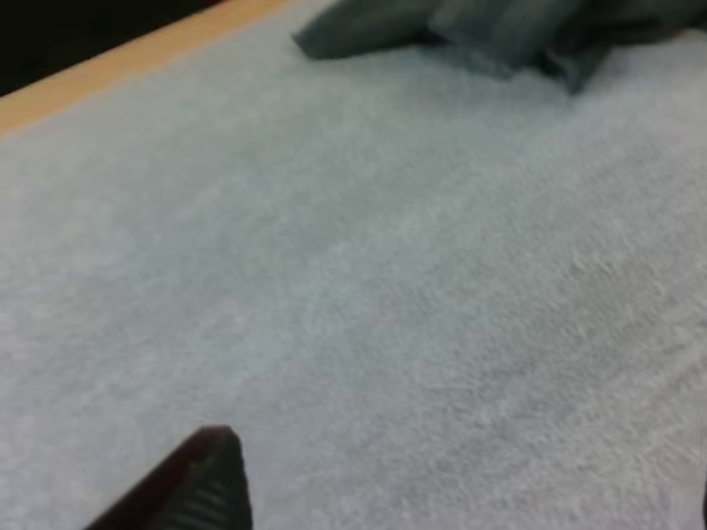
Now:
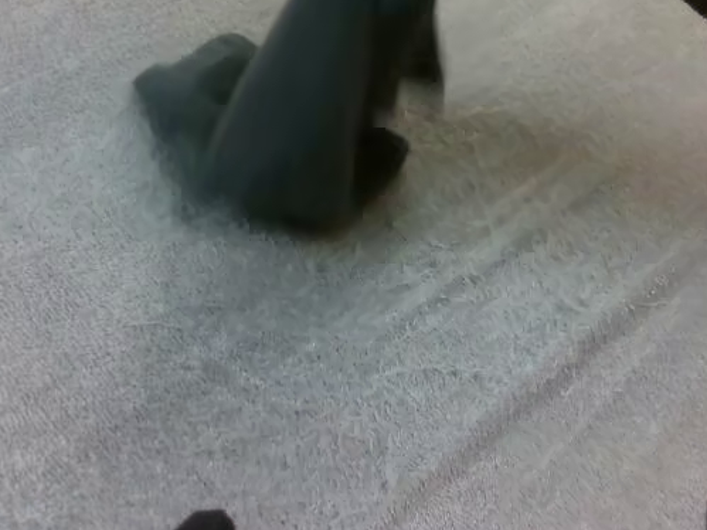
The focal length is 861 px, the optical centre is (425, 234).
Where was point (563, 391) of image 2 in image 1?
out of view
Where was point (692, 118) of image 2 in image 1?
out of view
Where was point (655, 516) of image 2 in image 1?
out of view
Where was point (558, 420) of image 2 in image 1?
out of view
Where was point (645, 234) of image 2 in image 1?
out of view
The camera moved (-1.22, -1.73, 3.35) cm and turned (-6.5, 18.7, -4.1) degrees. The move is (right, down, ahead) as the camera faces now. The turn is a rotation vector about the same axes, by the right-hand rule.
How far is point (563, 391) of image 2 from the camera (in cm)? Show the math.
Match in image 1: out of view, so can't triangulate
Estimated depth ≈ 39.6 cm
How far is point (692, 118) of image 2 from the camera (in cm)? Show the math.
Match in image 1: out of view, so can't triangulate
Estimated depth ≈ 52.7 cm
